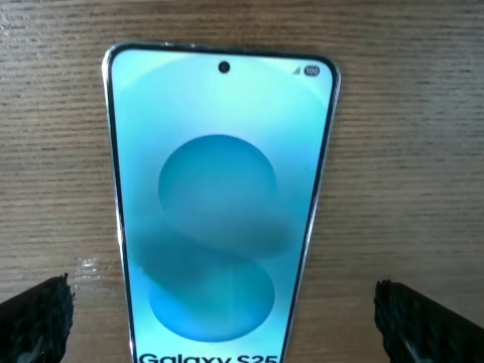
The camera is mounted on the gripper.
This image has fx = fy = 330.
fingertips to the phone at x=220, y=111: 5.7 cm
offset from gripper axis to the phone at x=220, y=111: left: 0.2 cm, up: 4.7 cm
